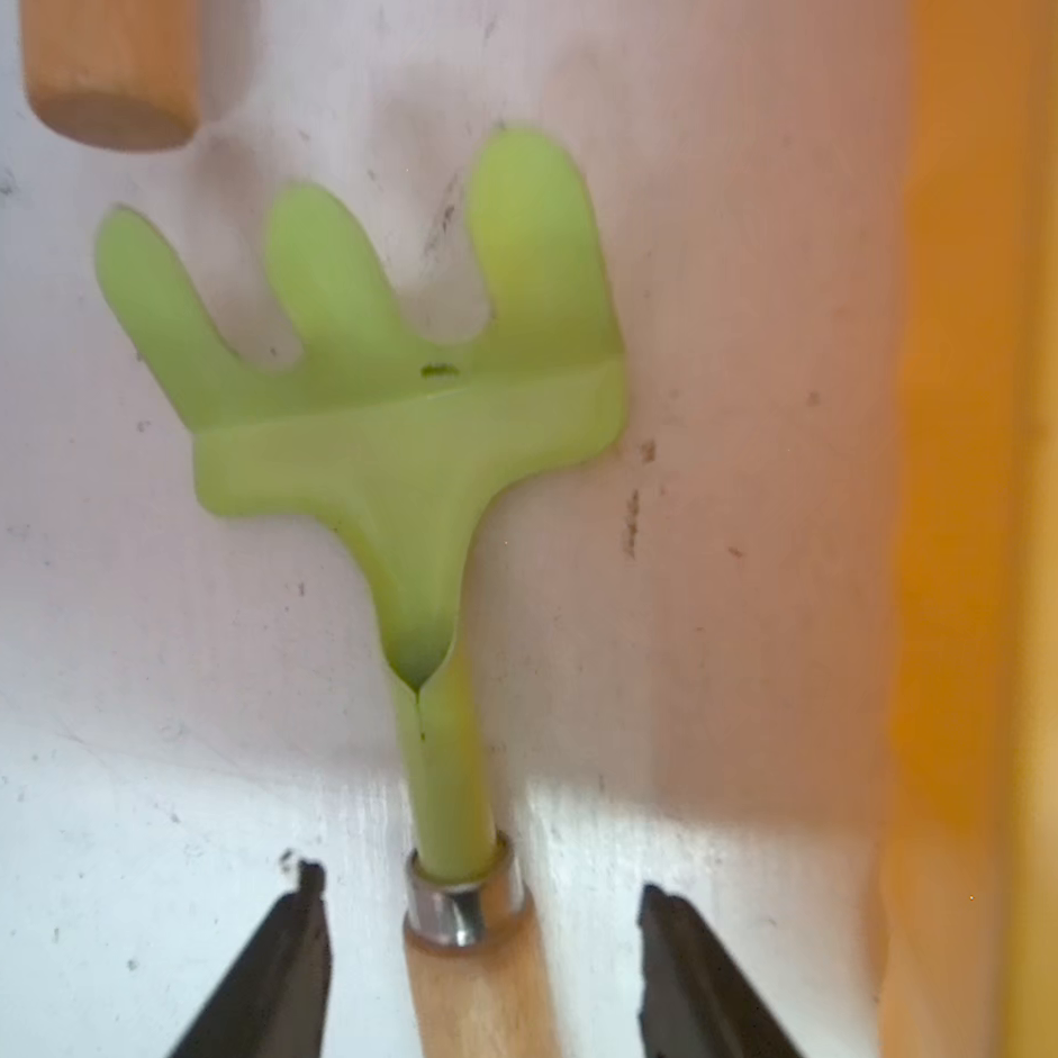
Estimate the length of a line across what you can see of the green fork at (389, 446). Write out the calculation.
True size ~ 10.2 cm
Edge pixels: (335, 199), (483, 874)
Size in pixels = sqrt((483 - 335)**2 + (874 - 199)**2) = 691 px
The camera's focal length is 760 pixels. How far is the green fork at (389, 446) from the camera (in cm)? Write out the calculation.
Distance = focal length * true size / size in pixels = 760 * 10.2 / 691 = 11.2 cm
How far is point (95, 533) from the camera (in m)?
0.134
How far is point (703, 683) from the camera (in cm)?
12.3
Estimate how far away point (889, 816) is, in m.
0.122
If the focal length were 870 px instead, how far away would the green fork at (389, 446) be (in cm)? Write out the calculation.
Distance = focal length * true size / size in pixels = 870 * 10.2 / 691 = 12.8 cm
